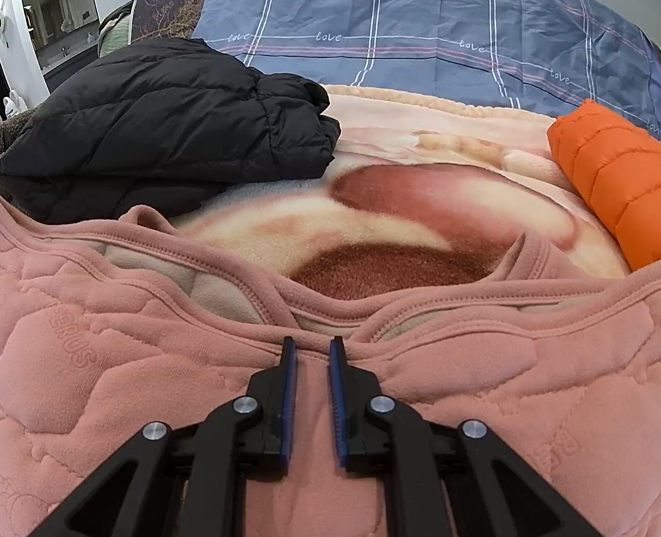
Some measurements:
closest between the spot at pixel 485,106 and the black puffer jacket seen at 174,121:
The black puffer jacket seen at 174,121.
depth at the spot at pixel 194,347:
4 inches.
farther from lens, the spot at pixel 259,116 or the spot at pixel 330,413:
The spot at pixel 259,116.
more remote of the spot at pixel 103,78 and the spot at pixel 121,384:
The spot at pixel 103,78.
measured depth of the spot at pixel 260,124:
7 inches.
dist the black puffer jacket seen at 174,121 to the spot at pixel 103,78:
4 inches.
